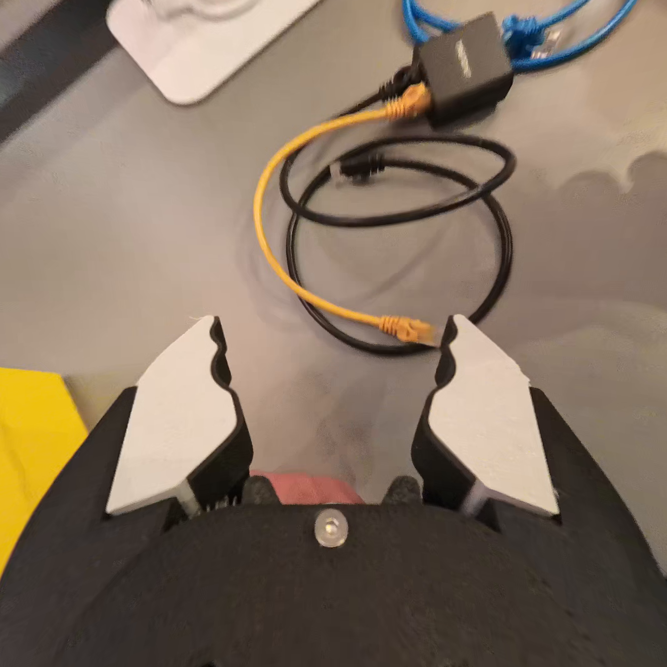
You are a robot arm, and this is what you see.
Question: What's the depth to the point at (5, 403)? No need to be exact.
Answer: 17 centimetres

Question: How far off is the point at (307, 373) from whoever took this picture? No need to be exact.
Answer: 19 centimetres

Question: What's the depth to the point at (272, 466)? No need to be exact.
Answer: 19 centimetres

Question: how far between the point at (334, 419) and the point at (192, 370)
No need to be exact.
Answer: 12 centimetres

